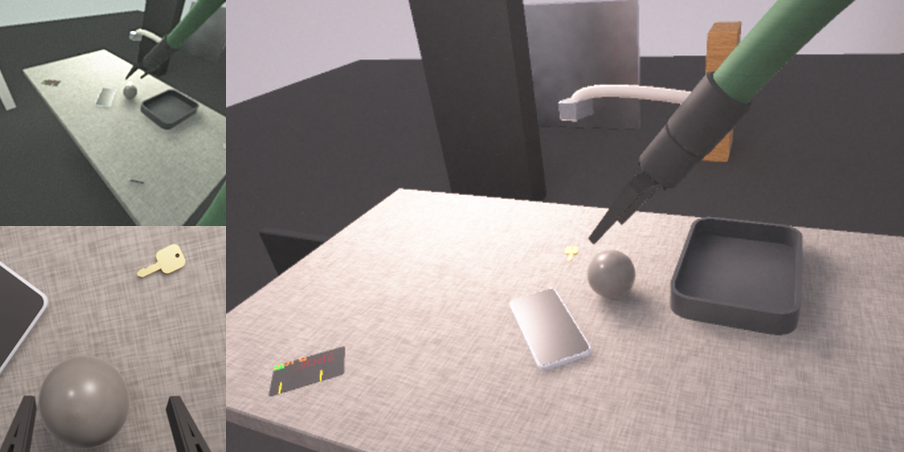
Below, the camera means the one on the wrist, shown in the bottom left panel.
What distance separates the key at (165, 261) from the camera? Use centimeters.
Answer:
Roughly 22.9 centimeters.
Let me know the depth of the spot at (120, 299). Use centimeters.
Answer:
Roughly 23.5 centimeters.
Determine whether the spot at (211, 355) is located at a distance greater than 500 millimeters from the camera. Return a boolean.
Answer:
False
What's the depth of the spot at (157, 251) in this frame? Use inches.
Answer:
Roughly 9.2 inches.
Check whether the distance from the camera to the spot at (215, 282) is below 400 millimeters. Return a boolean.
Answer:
True
